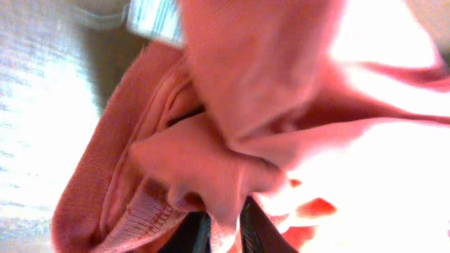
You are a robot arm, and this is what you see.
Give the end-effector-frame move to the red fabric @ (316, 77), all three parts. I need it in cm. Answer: Right: 4.3 cm, then up: 4.6 cm, then forward: 3.7 cm.
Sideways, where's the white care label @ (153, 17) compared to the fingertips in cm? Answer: Left: 2.8 cm.
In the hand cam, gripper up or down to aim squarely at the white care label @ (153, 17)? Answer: Up.
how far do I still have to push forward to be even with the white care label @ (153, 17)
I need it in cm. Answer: 2.9 cm.
